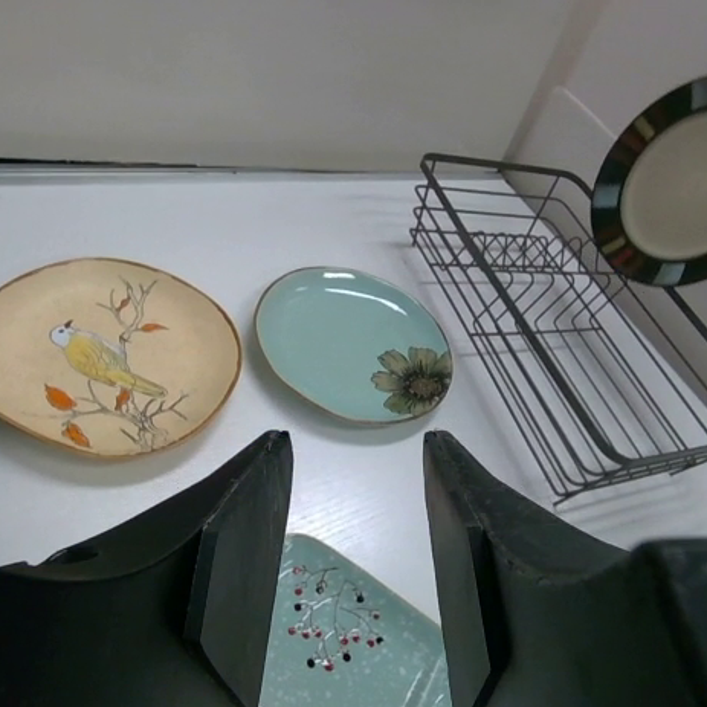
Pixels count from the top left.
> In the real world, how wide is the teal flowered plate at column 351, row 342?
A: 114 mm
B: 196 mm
B
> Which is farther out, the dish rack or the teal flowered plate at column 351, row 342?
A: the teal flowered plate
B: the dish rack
B
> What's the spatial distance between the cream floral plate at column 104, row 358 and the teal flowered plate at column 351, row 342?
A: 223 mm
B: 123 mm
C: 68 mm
A
